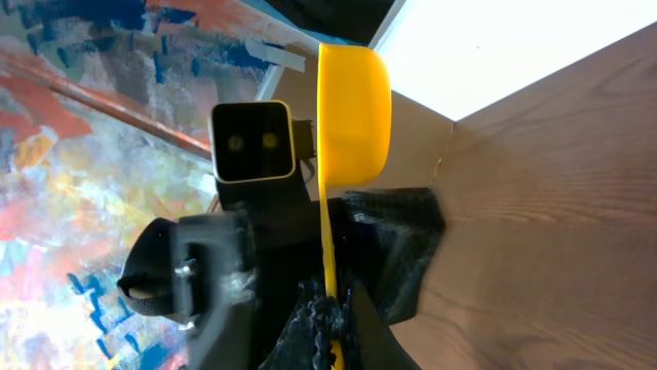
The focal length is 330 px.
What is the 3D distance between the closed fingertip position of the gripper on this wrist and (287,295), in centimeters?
5.6

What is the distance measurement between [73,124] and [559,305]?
1.163 meters

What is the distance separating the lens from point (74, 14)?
35.62 inches

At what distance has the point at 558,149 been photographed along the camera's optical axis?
23.81 inches

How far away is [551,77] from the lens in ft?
2.330

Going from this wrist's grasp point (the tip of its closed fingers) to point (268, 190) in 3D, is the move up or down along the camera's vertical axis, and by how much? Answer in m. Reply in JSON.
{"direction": "up", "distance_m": 0.031}

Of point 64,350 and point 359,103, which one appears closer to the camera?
point 359,103

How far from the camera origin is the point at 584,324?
435mm

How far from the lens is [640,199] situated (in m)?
0.435

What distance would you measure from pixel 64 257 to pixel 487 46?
1.171m

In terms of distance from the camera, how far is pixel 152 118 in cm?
94.5

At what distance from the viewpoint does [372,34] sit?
3.132 ft

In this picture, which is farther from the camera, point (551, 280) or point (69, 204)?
point (69, 204)

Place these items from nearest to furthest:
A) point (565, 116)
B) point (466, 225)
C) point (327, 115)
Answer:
point (327, 115) < point (565, 116) < point (466, 225)

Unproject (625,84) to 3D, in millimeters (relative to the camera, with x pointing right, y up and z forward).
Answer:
(481, 158, 528)

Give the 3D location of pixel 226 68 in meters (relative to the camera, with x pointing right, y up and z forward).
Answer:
(-0.296, 0.343, 0.992)

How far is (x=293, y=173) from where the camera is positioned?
0.592 ft

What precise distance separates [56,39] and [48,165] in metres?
0.344

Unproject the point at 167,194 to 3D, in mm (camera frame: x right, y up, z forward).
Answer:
(-445, -32, 937)

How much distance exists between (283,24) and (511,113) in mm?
705

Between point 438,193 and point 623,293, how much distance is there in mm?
580

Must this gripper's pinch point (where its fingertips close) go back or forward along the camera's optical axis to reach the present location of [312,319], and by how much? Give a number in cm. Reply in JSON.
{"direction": "back", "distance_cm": 2.1}

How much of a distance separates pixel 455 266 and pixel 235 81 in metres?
0.786

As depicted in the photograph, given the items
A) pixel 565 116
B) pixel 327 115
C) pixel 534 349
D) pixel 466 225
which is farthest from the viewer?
pixel 466 225

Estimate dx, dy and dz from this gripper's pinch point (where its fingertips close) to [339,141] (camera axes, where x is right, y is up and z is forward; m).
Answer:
(0.005, 0.049, 0.015)

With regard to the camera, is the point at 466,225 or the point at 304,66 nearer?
the point at 466,225

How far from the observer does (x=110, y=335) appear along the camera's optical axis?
0.888 m
